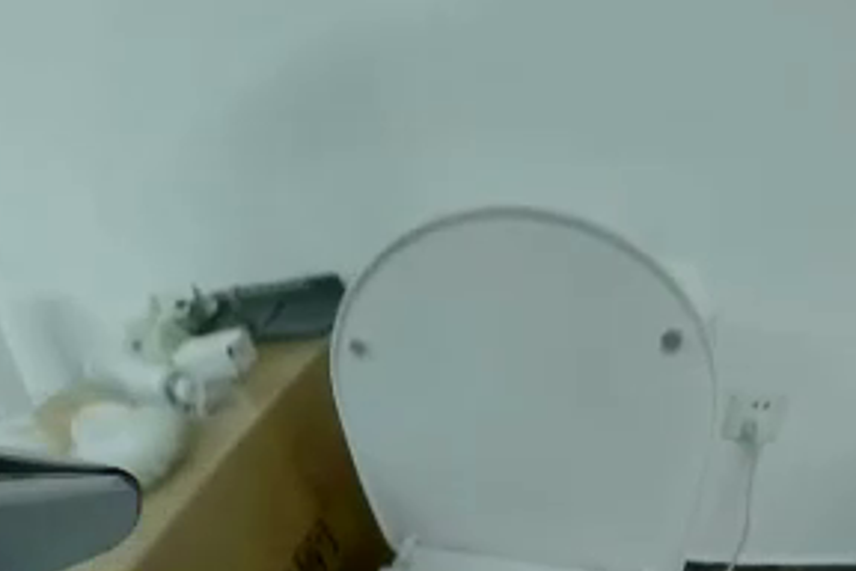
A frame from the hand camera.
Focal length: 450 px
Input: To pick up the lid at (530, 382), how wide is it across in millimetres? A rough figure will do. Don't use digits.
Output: three hundred sixty millimetres
